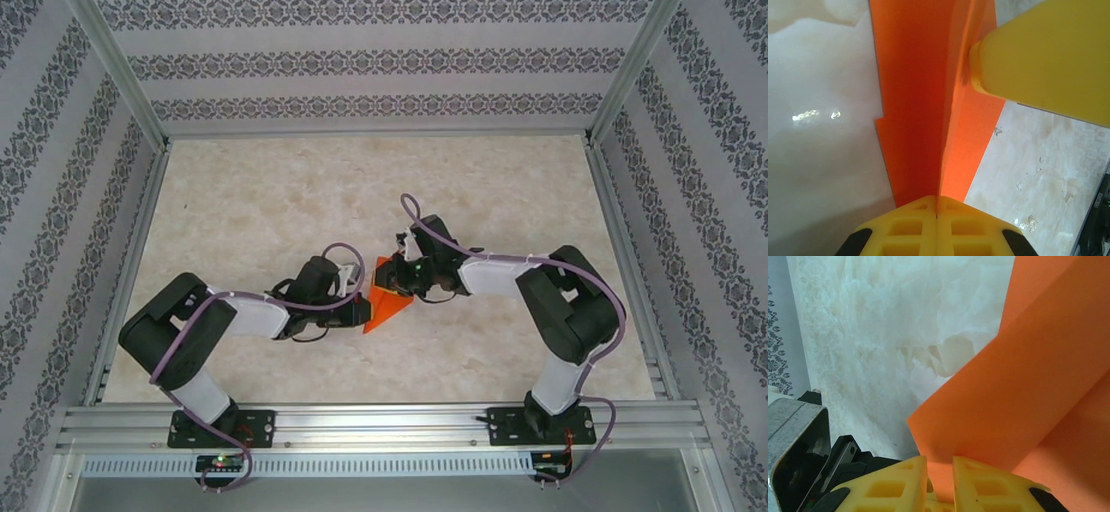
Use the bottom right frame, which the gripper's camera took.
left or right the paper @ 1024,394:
right
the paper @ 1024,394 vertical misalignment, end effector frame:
up: 4 centimeters
